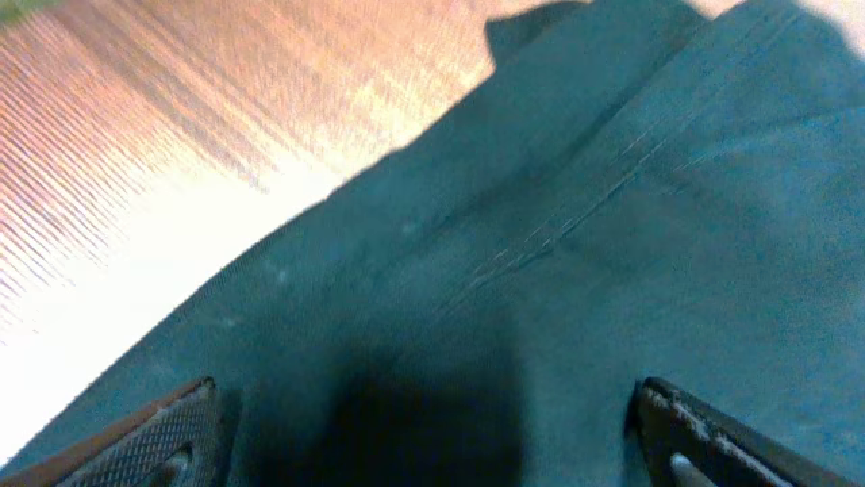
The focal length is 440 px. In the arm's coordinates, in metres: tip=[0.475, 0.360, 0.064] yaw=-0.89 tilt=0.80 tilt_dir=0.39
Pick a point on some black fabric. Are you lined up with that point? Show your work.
Black fabric: at (602, 238)
Where the gripper would land if lowered straight down: (395, 393)
Gap right in the picture ≈ 0.066 m
Gap up in the picture ≈ 0.050 m
Picture right, in the arm's axes = (cos(yaw), sin(yaw)) = (cos(-0.89), sin(-0.89)) = (0.629, -0.777)
Picture up, in the arm's axes = (-sin(yaw), cos(yaw)) = (0.777, 0.629)
Move = gap right · picture right + gap up · picture up = 0.066 · (0.629, -0.777) + 0.050 · (0.777, 0.629) = (0.080, -0.020) m
New position = tip + move = (0.475, 0.360) + (0.080, -0.020) = (0.555, 0.340) m
Distance to move = √(0.080² + (-0.020)²) = 0.082 m
Lined up (within 0.02 m)? 0.082 ≥ 0.02, so no
